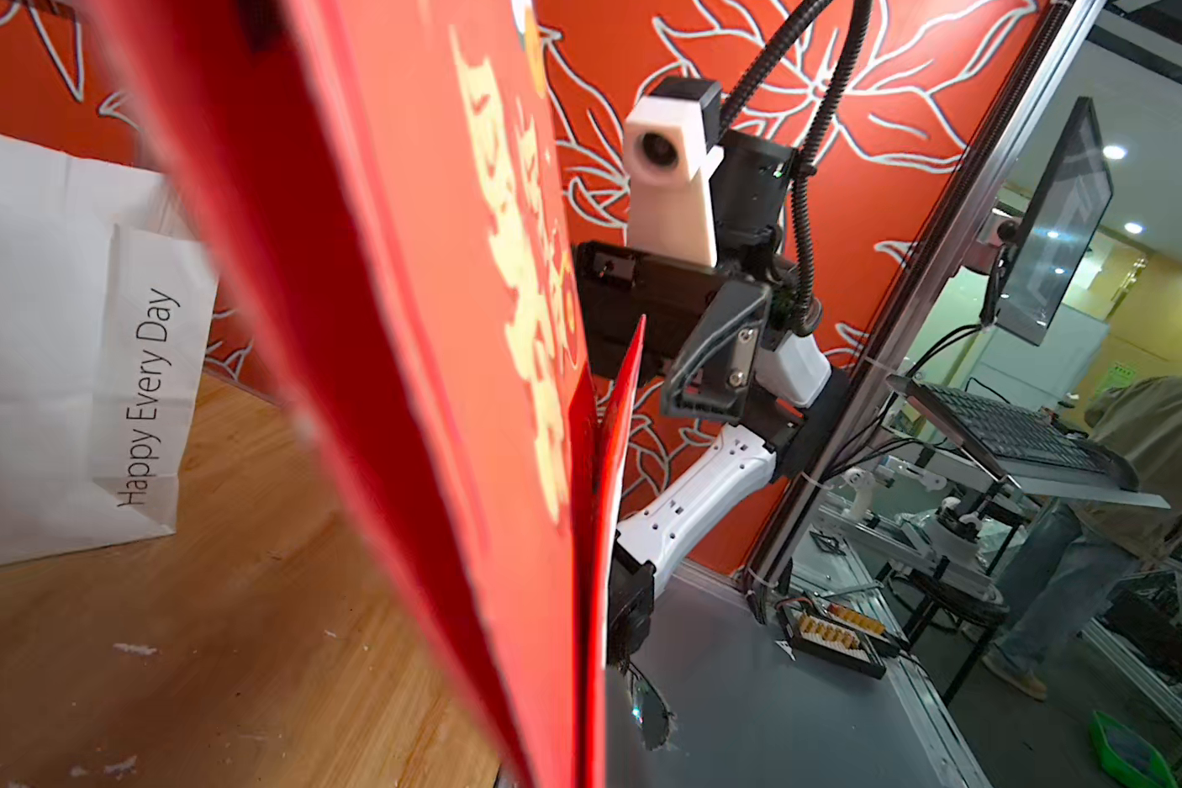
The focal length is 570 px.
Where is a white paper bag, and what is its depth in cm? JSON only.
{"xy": [81, 277], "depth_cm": 41.3}
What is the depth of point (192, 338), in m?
0.48
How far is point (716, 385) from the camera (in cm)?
33.1
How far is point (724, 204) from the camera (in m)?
0.31
